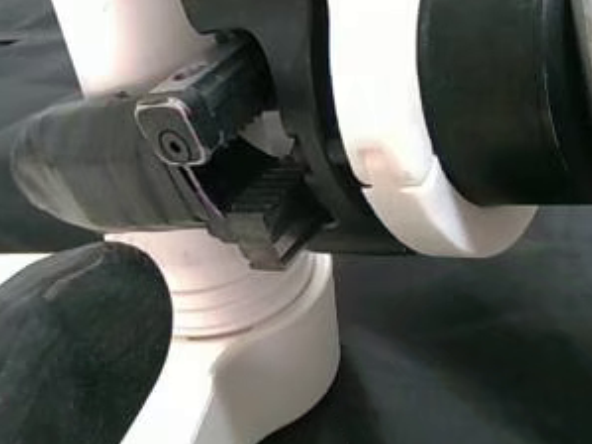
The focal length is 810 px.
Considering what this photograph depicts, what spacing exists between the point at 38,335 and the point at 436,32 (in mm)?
61

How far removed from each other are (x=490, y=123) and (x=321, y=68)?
0.027 meters

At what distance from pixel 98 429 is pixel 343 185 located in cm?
5.6

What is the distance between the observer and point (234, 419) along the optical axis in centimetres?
21.2

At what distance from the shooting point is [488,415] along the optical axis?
0.716 feet

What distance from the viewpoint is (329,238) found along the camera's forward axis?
0.136m

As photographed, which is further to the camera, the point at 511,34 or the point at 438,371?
the point at 438,371

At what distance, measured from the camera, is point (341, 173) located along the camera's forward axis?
12.1 cm

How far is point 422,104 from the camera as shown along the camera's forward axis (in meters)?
0.107

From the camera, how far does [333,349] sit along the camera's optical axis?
23.3 cm

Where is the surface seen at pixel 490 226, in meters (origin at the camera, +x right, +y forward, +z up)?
(0.029, 0.121, -0.001)

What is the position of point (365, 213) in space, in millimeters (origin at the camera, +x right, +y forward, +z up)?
(11, 123, 1)

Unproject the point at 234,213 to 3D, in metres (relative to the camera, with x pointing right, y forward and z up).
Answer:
(-0.009, 0.124, 0.001)

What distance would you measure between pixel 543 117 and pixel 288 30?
40 millimetres

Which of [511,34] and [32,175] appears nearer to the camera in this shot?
[511,34]

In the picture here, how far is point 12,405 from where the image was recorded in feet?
0.219

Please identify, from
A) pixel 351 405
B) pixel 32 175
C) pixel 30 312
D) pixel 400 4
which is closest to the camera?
pixel 30 312

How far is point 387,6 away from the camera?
0.105 m

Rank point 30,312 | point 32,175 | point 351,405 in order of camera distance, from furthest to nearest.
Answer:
point 351,405 → point 32,175 → point 30,312

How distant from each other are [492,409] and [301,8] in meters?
0.143

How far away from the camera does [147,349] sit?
0.310ft

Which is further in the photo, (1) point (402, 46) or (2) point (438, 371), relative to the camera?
(2) point (438, 371)
